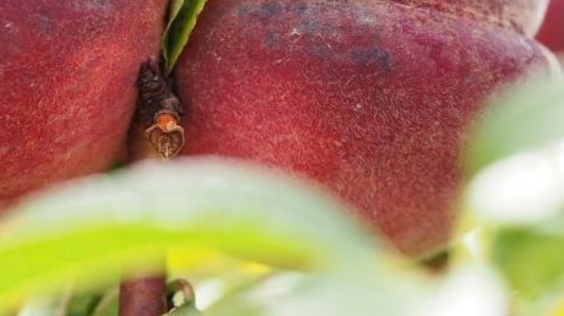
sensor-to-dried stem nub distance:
27.8 centimetres
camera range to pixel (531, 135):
19.0 centimetres
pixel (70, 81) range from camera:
26.9 centimetres
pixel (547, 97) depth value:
19.3 centimetres
